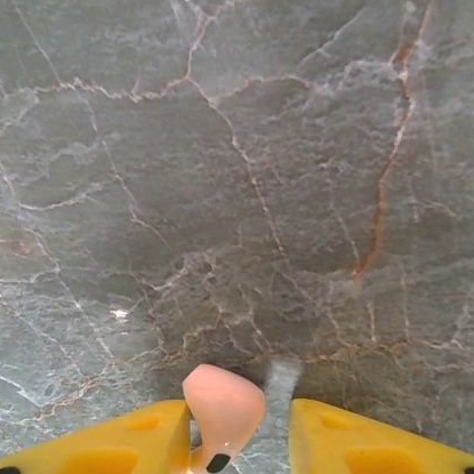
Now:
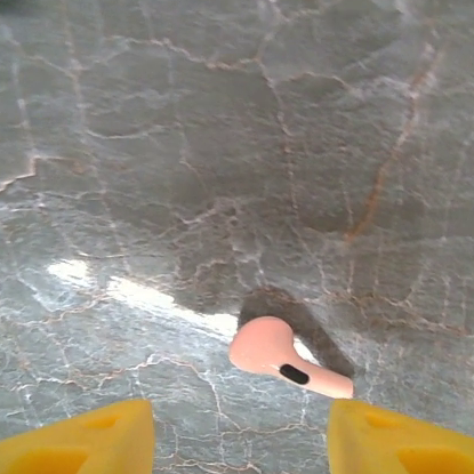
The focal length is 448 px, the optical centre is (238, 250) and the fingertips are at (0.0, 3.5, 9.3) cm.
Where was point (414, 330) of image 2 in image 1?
[471, 375]
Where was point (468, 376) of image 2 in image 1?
out of view
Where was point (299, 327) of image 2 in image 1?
[321, 390]
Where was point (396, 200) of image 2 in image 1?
[411, 217]
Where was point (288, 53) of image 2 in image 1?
[224, 59]
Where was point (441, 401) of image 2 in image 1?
out of view
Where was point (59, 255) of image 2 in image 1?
[32, 346]
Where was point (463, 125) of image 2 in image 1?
out of view
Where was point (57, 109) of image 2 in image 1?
out of view
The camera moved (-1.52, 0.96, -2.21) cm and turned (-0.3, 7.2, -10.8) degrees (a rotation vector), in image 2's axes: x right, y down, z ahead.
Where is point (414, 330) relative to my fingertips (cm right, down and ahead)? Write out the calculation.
Match in image 1: (471, 375)
Lens distortion: small
Corrected for the turn = (471, 375) rotated by (0.3, -7.2, 10.8) degrees = (378, 400)
Disparity in y = 400 - 330 = 70 px
Pixels from centre = 400 - 250 = 150 px
Depth = (focal length × move down - pixels from centre × move ahead) / disparity = (448 × 0.96 - 150 × (-2.21)) / 70 = (430.08 - (-331.5)) / 70 = 761.58 / 70 = 10.9 cm
Right of the camera = (x - centre x) × depth / focal length = (414 - 238) × 10.9 / 448 = 4.3 cm
Down from the camera = (y - centre y) × depth / focal length = (330 - 250) × 10.9 / 448 = 1.9 cm
Offset = (right, down, depth) - fingertips = (4.3, 1.9, 10.9) - (0.0, 3.5, 9.3) = (4.3, -1.6, 1.6) cm
Between the fingers? no
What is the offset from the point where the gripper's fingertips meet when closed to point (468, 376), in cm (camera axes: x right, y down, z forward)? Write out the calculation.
Match in image 1: out of view, so can't triangulate
Depth by eye ≈ 10.9 cm
Right of the camera = (x - centre x) × depth / focal length = (468 - 238) × 10.9 / 448 = 5.6 cm
Down from the camera = (y - centre y) × depth / focal length = (376 - 250) × 10.9 / 448 = 3.1 cm
Offset = (right, down, depth) - fingertips = (5.6, 3.1, 10.9) - (0.0, 3.5, 9.3) = (5.6, -0.4, 1.6) cm
Between the fingers? no
